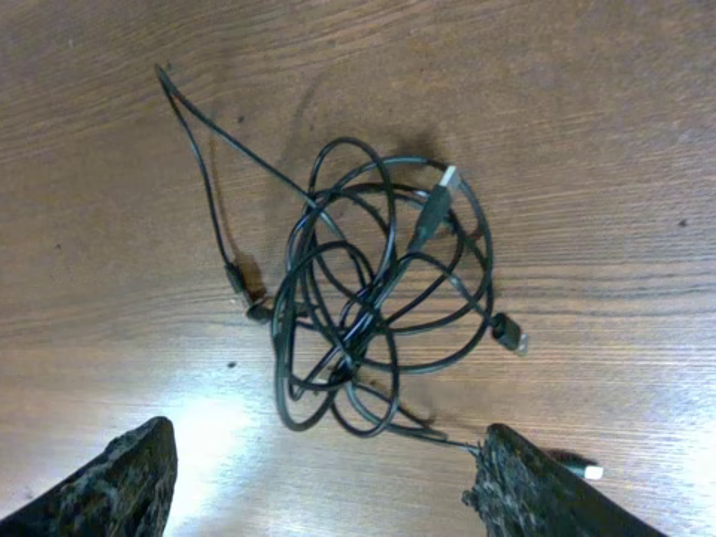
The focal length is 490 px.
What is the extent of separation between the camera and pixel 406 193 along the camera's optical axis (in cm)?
29.0

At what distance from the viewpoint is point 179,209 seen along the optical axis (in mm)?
355

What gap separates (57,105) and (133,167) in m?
0.091

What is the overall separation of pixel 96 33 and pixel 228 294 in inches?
8.58

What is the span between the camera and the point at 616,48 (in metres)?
0.239

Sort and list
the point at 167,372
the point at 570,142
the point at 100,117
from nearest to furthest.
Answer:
1. the point at 570,142
2. the point at 100,117
3. the point at 167,372

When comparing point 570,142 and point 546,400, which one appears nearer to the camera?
point 570,142

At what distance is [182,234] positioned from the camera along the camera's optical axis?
0.359 metres

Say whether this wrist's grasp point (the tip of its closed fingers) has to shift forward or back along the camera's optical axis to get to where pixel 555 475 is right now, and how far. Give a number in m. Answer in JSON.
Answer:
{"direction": "back", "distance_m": 0.022}

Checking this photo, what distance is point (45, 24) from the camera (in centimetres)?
36.3

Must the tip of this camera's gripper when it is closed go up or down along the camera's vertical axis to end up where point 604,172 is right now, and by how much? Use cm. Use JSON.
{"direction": "up", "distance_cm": 8.4}

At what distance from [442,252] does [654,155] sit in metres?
0.116

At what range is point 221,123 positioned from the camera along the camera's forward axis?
0.326 metres

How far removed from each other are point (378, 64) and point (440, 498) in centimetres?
28.2

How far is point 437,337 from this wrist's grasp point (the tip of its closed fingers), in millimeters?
218

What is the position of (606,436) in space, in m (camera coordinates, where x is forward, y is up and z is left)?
(0.282, -0.096, -0.141)

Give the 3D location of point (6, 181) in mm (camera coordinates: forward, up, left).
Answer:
(418, 79, 318)

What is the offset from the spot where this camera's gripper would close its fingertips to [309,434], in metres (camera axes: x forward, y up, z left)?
(0.264, -0.089, 0.031)

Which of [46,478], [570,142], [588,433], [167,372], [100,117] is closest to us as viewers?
[570,142]

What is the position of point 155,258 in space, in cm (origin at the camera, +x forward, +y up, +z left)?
(37.5, 0.8, 16.0)

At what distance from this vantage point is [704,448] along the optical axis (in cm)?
26.6

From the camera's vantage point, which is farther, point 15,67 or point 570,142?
point 15,67

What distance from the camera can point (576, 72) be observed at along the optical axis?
247 mm

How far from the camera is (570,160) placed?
0.843 feet

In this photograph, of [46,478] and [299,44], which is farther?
[46,478]

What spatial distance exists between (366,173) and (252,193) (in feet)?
0.275

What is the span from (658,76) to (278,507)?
0.383 m
